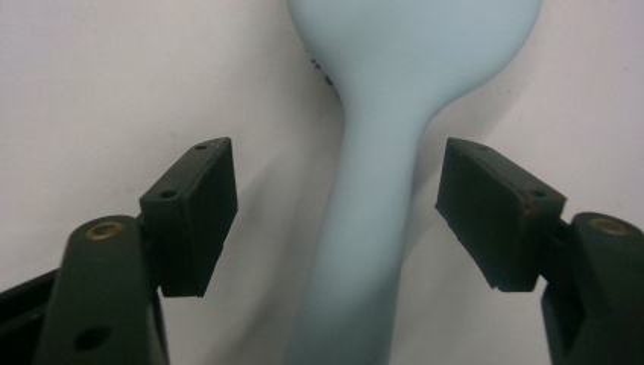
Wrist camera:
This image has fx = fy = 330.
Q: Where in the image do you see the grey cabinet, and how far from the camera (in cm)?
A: The camera can't see the grey cabinet from here.
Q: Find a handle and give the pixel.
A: (375, 199)
